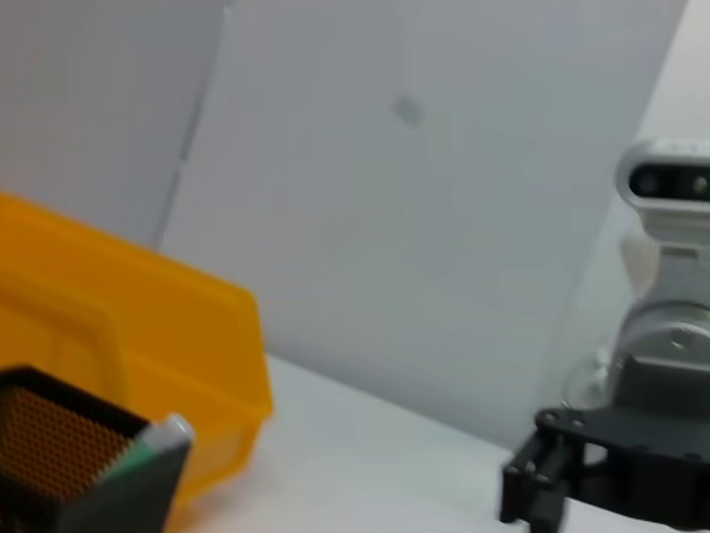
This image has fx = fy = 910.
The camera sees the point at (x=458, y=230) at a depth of 861 mm.
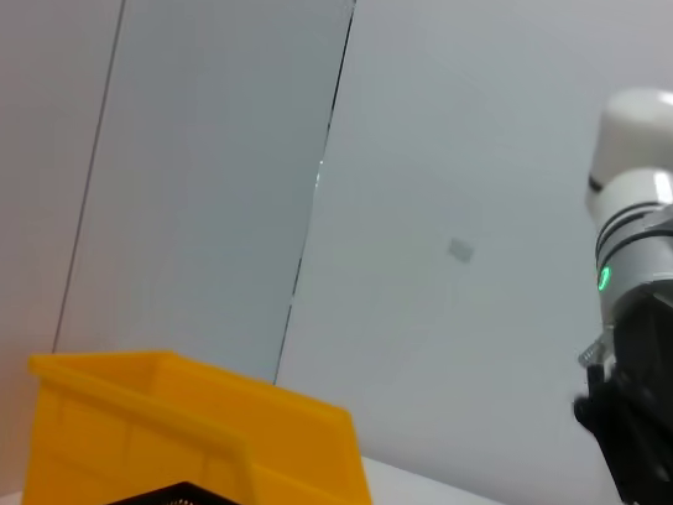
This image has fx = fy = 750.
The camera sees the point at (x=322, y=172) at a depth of 966 mm.
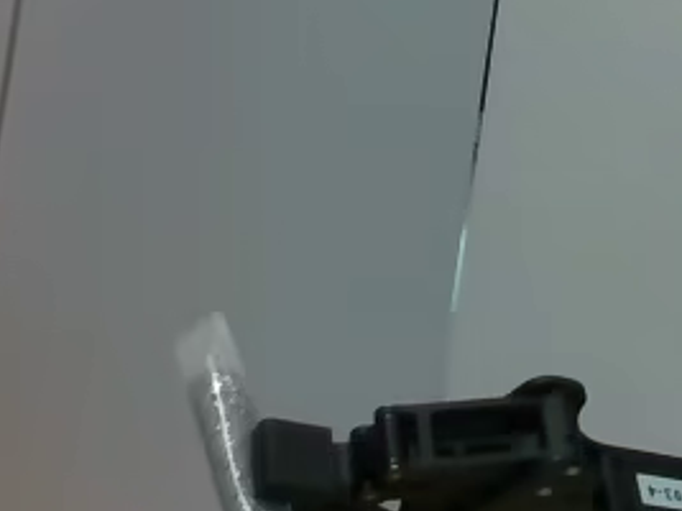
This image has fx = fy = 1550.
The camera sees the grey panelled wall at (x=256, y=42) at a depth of 757 mm.
